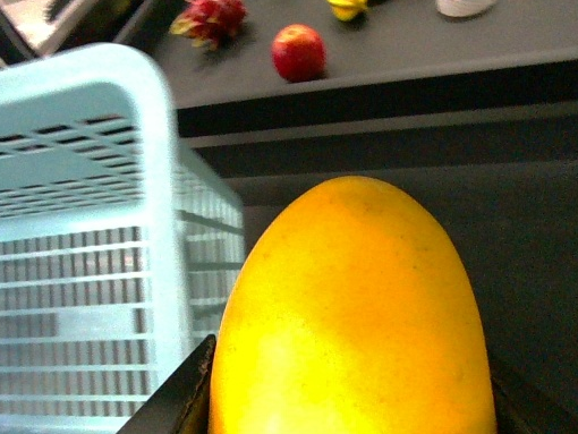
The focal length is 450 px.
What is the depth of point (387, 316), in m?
0.07
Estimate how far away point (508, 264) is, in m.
0.48
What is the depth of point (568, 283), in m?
0.45
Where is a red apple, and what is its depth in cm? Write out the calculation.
Position in the image: (298, 51)
Edges: (271, 53), (325, 53)
Size in pixels = 325 - 271 = 54 px
Real size ≈ 9.3 cm
Depth = focal length × real size / size in pixels = 450 × 9.3 / 54 = 77.5 cm
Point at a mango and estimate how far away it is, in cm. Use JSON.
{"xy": [353, 365], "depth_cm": 6.6}
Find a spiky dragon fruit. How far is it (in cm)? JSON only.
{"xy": [209, 18], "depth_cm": 93.7}
